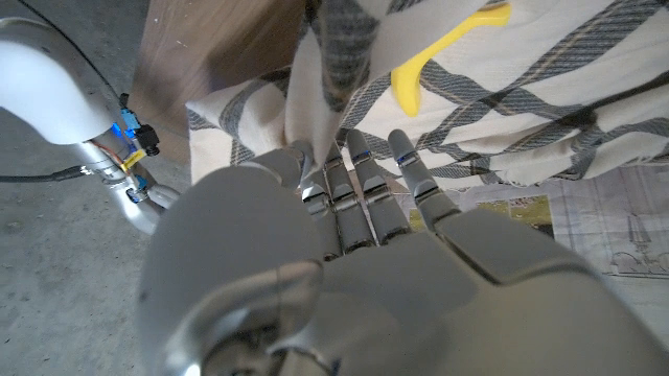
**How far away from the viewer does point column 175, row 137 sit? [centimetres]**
The camera sees point column 175, row 137 at a depth of 62.5 centimetres.

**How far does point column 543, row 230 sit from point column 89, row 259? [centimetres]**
Point column 89, row 259 and point column 543, row 230 sit about 109.9 centimetres from each other.

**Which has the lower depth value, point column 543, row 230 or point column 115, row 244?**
Between point column 543, row 230 and point column 115, row 244, the one that comes first in depth is point column 543, row 230.

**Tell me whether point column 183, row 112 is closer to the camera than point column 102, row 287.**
Yes.

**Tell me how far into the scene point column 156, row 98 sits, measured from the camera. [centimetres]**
The range from the camera to point column 156, row 98 is 47.5 centimetres.

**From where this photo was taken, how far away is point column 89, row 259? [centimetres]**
Along the camera's viewing axis, point column 89, row 259 is 59.0 centimetres out.

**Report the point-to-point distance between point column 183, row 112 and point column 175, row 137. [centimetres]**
The distance of point column 183, row 112 from point column 175, row 137 is about 15.0 centimetres.

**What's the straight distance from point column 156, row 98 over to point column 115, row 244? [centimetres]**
Going straight from point column 156, row 98 to point column 115, row 244 covers 40.7 centimetres.

